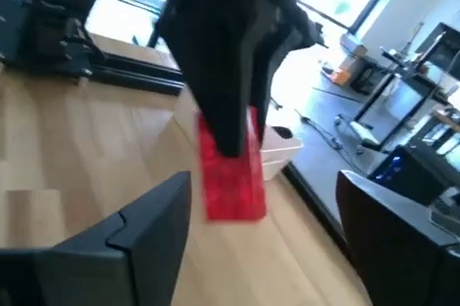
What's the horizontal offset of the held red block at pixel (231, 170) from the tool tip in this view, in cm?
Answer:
Left by 1.4 centimeters
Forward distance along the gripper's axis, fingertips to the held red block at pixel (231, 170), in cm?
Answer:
3.9 centimeters
